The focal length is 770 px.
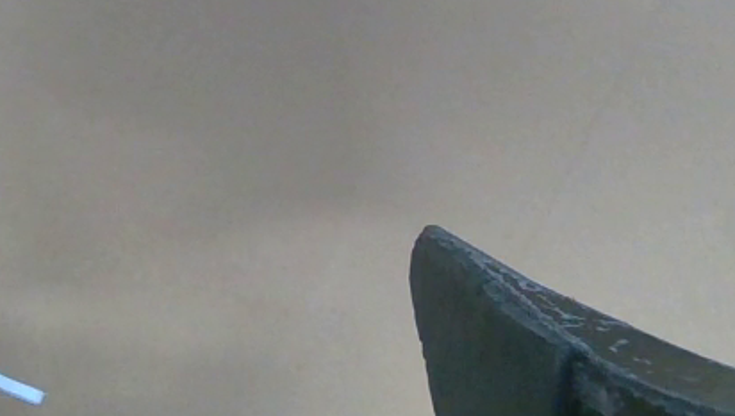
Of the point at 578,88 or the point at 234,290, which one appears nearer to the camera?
the point at 234,290

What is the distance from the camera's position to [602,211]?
11.62 inches

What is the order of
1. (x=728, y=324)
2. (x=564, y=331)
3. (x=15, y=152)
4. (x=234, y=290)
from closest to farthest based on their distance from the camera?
1. (x=564, y=331)
2. (x=15, y=152)
3. (x=234, y=290)
4. (x=728, y=324)

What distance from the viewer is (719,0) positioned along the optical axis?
30.5 cm

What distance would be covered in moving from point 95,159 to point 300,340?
0.09 m

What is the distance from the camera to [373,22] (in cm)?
23.6

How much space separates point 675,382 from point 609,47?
22.0 centimetres

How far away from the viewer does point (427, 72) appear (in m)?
0.25

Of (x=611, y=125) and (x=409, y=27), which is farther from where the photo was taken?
(x=611, y=125)

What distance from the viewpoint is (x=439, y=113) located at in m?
0.25

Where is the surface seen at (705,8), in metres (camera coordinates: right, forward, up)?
(0.121, 0.302, 0.073)

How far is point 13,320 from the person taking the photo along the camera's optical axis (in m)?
0.20

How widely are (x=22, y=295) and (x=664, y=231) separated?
0.23 metres

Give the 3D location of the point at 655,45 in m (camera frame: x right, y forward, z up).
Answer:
(0.100, 0.293, 0.058)

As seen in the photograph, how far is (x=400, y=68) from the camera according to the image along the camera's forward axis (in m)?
0.24

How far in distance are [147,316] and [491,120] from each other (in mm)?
128

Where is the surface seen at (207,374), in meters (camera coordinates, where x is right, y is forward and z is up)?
(-0.048, 0.230, -0.050)

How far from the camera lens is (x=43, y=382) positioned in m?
0.21

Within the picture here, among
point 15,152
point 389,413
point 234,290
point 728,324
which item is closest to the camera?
point 15,152

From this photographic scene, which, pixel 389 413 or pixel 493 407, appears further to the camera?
pixel 389 413

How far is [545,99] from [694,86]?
0.07m

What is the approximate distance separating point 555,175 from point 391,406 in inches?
3.80

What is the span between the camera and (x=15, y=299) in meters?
0.20
